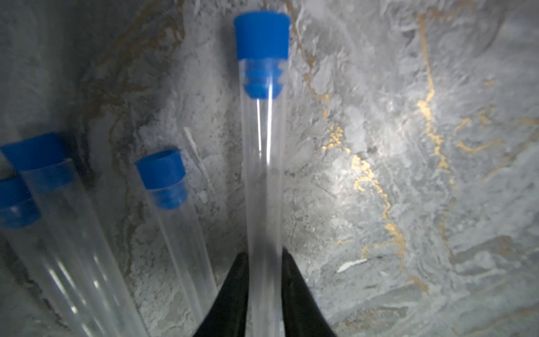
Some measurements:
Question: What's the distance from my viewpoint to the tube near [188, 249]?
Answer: 10 cm.

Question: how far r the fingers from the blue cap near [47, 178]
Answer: 10 cm.

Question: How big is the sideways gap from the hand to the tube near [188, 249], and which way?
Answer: Left: 4 cm.

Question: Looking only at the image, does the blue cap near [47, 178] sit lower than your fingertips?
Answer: No.

